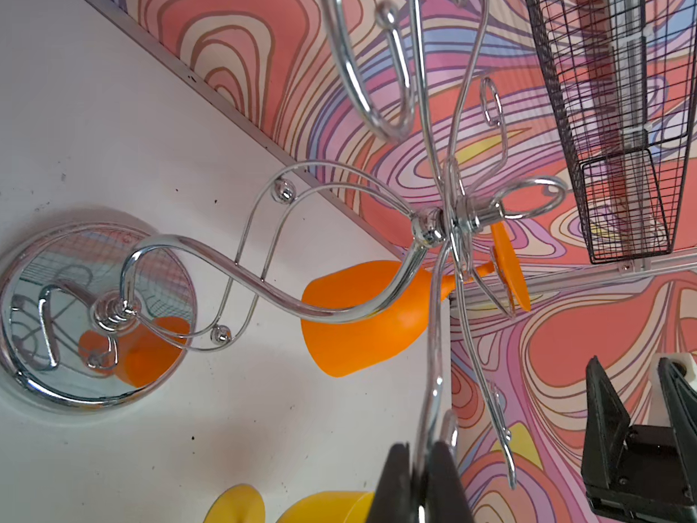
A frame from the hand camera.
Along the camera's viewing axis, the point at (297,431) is 19.6 in out.
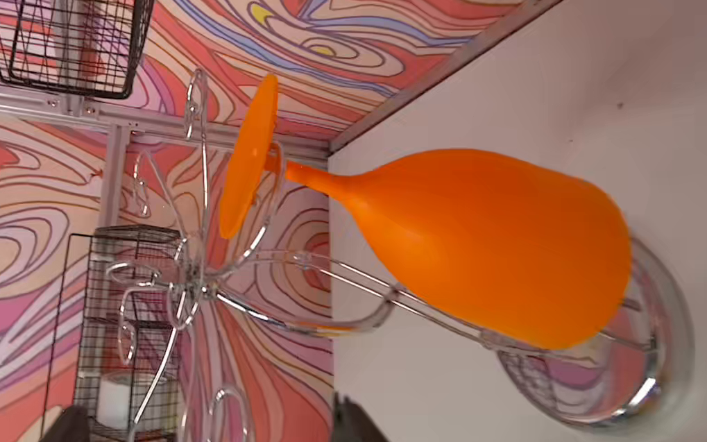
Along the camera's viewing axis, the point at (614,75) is 17.6 in out.
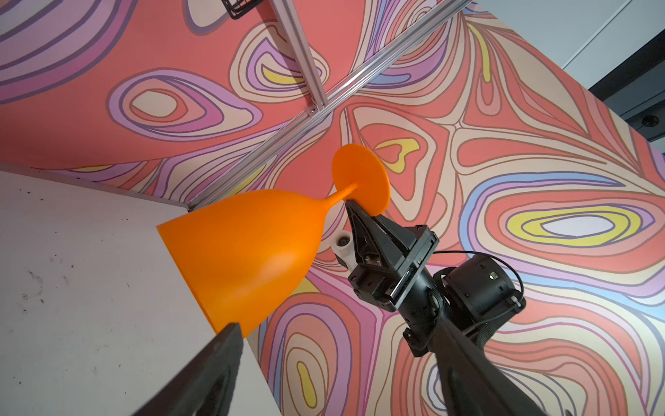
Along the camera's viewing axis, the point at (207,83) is 17.2 in out.
